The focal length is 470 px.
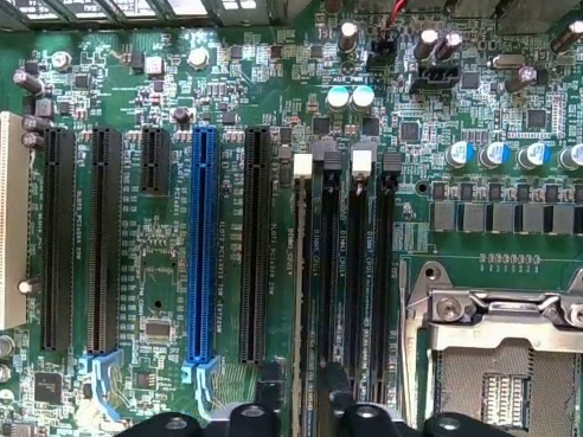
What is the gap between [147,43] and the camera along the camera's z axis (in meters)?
0.189

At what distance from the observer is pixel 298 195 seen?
0.579ft

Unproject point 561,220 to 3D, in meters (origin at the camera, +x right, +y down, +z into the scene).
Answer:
(0.096, 0.001, 0.172)

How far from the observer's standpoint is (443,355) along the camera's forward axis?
0.571 feet

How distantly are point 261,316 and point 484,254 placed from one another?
0.087m

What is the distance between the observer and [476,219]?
174 millimetres

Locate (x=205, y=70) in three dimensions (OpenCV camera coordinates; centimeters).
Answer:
(-3.5, -5.9, 18.8)

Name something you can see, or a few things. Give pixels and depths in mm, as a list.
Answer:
- white latch (301, 166): 166 mm
- motherboard (157, 276): 185 mm

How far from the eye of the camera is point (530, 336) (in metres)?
0.169

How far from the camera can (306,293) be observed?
7.01 inches

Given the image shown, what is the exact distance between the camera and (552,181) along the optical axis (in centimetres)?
17.8

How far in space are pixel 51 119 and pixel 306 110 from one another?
105 mm

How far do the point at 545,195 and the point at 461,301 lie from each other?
50mm

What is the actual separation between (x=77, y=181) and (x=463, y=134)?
0.504ft

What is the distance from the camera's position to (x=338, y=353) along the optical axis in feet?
0.582
